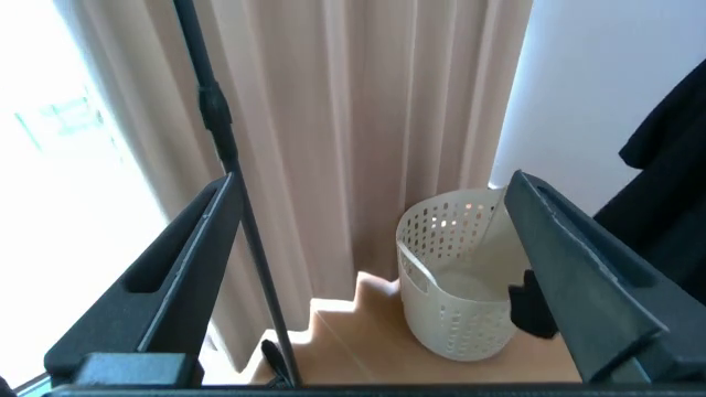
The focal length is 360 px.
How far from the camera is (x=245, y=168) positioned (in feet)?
2.283

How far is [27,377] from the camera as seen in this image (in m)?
0.955

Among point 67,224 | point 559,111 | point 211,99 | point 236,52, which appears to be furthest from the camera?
point 559,111

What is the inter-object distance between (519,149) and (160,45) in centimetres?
114.0

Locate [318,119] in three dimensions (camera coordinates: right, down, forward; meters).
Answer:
(-0.063, -0.164, 0.764)

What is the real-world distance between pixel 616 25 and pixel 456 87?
1.343ft

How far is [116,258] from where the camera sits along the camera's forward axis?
0.938 meters

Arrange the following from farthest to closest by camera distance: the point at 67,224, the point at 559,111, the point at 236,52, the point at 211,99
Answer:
the point at 559,111 → the point at 67,224 → the point at 236,52 → the point at 211,99

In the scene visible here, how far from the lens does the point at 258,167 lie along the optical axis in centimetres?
70.2

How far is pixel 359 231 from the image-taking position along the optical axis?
43.47 inches

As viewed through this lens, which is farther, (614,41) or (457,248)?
(457,248)

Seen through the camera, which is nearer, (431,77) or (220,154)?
(220,154)

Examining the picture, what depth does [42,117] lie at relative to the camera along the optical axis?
0.707 metres

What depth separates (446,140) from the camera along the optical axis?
113.6 cm

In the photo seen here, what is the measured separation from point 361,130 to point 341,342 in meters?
0.615

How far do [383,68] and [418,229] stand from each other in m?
0.488

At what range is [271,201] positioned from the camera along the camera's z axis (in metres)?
0.767

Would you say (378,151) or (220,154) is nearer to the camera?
(220,154)

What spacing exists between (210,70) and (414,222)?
76.0 cm

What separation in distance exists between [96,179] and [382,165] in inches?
26.46

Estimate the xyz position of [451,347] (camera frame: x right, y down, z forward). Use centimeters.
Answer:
(26.6, 38.8, 92.5)

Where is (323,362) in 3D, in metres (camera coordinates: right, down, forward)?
(-0.069, 0.465, 1.015)

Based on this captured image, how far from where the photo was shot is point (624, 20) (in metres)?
0.892
